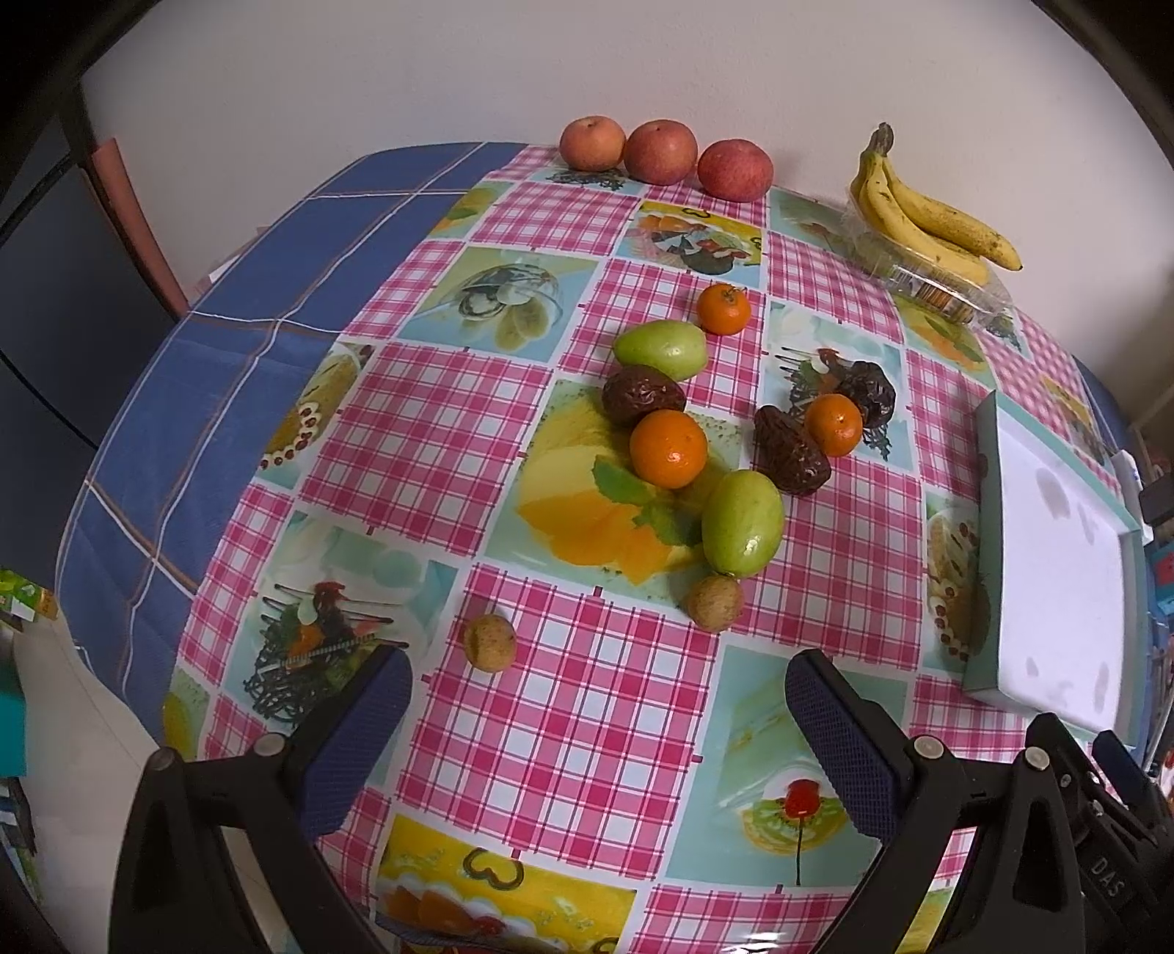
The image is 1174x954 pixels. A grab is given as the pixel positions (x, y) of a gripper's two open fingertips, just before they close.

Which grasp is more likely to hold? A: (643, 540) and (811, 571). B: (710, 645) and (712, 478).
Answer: A

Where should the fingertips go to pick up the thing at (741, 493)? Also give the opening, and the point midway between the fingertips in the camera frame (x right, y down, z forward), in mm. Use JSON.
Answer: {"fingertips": [[671, 548], [788, 569]], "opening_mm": 59, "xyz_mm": [65, 20, 205]}

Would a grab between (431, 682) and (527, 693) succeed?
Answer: No

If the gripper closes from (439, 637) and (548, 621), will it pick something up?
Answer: Yes

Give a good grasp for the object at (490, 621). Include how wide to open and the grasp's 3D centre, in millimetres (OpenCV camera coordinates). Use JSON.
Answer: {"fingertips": [[467, 688], [520, 603]], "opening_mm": 46, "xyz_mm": [-44, 57, 190]}

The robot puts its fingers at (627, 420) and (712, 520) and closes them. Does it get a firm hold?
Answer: No

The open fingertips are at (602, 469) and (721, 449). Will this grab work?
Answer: Yes

